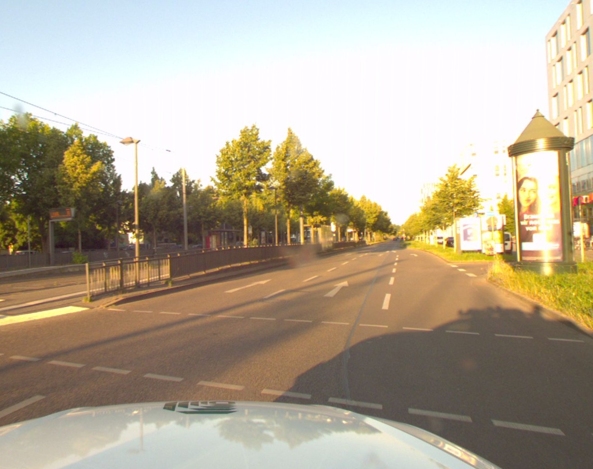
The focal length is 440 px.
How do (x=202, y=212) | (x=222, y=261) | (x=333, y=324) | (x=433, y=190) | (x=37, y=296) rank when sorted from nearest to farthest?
(x=333, y=324) < (x=37, y=296) < (x=222, y=261) < (x=433, y=190) < (x=202, y=212)

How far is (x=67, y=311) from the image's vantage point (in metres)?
9.13

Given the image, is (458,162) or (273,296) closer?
(273,296)

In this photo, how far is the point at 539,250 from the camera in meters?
16.0

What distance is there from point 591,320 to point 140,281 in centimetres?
1175

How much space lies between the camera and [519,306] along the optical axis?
38.3 feet

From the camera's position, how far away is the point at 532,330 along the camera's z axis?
8.61 metres

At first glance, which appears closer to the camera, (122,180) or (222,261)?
(222,261)

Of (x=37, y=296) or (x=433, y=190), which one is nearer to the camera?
(x=37, y=296)

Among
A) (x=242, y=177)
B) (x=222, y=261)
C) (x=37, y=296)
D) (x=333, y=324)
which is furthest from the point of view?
(x=242, y=177)

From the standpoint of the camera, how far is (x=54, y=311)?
355 inches

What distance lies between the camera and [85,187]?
26087 millimetres

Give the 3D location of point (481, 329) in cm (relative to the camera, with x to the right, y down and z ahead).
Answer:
(305, 162, 859)

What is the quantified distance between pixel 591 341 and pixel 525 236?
8872 mm

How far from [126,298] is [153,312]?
188cm

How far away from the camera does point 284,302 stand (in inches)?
441

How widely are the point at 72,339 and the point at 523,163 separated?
588 inches

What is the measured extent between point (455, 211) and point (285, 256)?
1792 centimetres

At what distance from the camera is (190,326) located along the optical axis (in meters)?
7.88

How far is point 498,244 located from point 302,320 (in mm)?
28483

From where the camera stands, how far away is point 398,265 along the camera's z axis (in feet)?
93.0

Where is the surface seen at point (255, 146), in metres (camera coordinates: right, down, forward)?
(-2.38, -4.70, 23.87)

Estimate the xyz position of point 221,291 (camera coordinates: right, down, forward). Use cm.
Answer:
(-240, 174, 1349)
